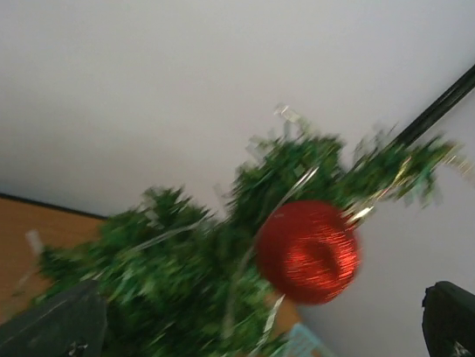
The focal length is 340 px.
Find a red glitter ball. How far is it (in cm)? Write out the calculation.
Pixel: (306, 244)
Edges: (274, 213), (344, 288)
Apparent size = sqrt((344 - 274)^2 + (288 - 213)^2) = 103 px
True size ≈ 4.9 cm
Distance = focal length * true size / apparent size = 340 * 4.9 / 103 = 16.2 cm
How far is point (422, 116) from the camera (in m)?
0.86
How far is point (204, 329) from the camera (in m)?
0.20
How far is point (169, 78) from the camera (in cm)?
54.7
